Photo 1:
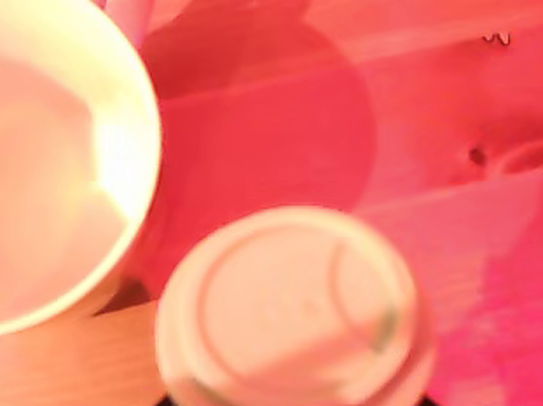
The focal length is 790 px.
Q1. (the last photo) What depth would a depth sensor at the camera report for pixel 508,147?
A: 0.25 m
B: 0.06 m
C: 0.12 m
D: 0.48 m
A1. A

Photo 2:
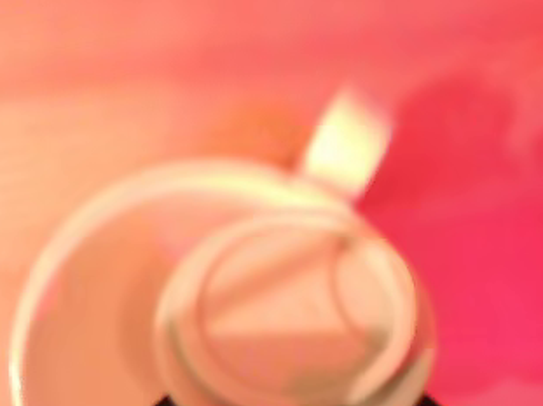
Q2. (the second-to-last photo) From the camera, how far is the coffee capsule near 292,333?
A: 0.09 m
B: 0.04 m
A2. A

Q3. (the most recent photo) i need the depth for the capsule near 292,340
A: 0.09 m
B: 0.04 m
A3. A

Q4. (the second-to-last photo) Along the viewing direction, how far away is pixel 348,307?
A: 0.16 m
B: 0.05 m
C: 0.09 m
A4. C

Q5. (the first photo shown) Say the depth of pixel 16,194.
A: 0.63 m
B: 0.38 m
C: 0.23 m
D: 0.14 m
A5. C

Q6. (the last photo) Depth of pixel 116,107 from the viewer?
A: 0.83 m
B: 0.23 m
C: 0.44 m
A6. B

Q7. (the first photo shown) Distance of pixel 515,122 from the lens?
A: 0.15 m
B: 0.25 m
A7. B

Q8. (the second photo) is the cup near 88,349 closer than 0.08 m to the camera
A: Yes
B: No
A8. B

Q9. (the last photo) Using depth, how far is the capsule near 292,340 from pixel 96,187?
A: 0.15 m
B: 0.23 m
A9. A

